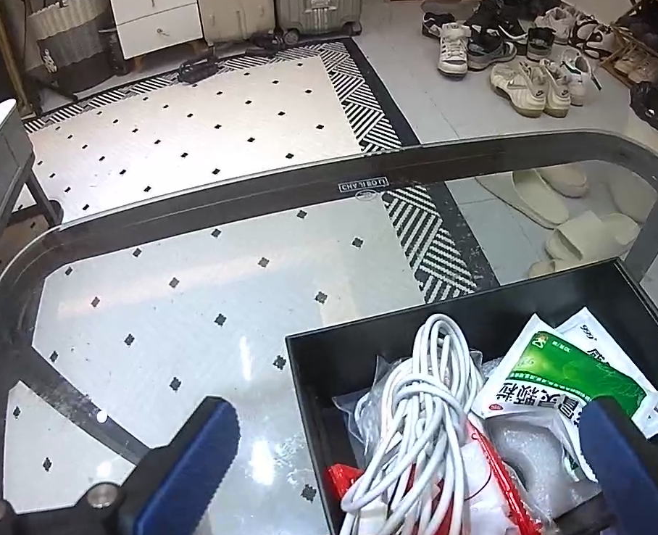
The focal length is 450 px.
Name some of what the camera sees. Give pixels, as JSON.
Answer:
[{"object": "black tray", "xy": [305, 374]}, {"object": "coiled white cable", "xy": [414, 446]}, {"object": "glass table", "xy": [160, 301]}]

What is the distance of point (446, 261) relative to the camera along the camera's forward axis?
2.803ft

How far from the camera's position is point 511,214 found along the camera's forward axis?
92.3cm

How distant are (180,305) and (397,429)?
764 millimetres

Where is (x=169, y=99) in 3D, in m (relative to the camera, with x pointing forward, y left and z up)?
(1.415, 0.578, 0.576)

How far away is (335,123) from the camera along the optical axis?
3.957ft

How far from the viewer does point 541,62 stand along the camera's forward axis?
1.360 metres

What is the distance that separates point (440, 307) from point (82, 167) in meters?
1.346

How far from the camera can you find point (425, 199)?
3.191 ft

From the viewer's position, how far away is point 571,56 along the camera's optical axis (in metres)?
1.203

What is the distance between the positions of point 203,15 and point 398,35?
796mm

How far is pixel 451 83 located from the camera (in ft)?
4.400

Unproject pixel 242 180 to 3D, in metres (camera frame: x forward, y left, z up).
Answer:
(0.374, 0.076, 0.074)

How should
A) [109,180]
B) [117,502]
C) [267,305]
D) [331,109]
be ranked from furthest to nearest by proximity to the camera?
[331,109], [109,180], [267,305], [117,502]

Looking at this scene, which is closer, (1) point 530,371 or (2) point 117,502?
(2) point 117,502

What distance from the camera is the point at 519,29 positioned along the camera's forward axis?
1.502 m

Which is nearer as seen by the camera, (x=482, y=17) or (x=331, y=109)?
(x=331, y=109)

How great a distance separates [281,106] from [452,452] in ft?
4.247
